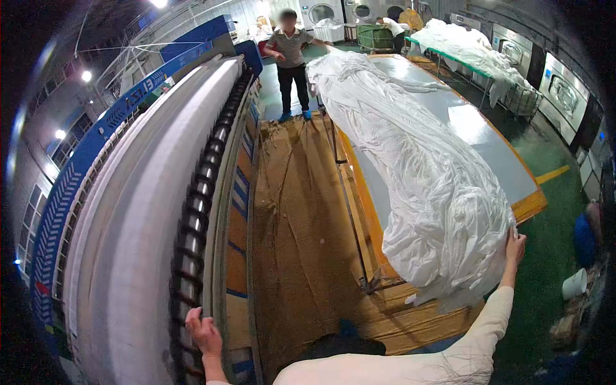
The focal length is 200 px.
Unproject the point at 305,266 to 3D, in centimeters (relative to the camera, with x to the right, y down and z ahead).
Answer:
(-7.2, 53.4, 155.3)

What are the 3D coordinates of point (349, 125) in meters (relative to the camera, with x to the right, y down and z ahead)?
(0.201, -0.439, 1.073)

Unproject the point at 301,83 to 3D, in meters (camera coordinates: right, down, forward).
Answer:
(-0.205, -1.804, 2.615)

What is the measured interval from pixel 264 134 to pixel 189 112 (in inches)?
79.58

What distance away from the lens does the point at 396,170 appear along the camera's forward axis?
732mm

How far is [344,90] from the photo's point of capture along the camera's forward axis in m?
1.19

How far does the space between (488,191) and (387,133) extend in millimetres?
515

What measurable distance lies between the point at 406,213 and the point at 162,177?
95.8 centimetres

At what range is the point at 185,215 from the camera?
30.16 inches

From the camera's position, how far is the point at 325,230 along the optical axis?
1717mm

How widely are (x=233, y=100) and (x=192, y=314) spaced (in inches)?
69.16

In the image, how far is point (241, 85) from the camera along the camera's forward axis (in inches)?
69.43

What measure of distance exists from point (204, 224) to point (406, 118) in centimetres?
104.8

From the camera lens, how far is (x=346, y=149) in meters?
1.00

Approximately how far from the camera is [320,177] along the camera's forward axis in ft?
7.02

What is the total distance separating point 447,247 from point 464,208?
5.37 inches

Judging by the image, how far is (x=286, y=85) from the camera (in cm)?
259.1

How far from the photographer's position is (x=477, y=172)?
1.730 feet
